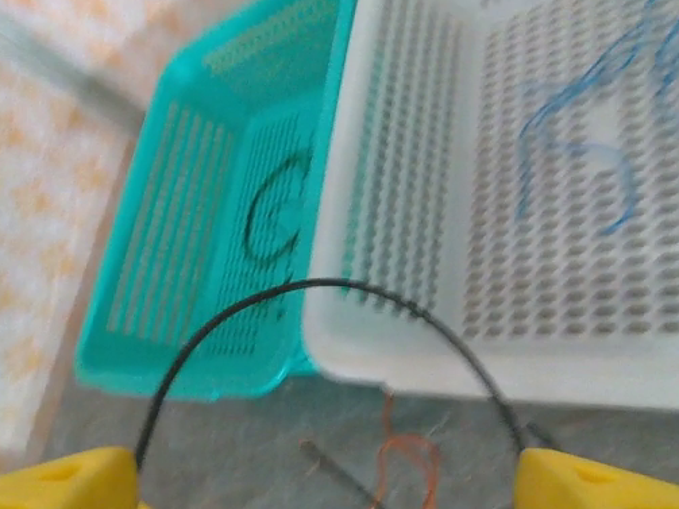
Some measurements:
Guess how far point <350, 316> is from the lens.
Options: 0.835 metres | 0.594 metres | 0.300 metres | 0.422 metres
0.300 metres
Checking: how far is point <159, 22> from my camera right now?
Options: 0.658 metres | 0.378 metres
0.658 metres
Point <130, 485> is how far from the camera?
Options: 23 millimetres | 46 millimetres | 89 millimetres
89 millimetres
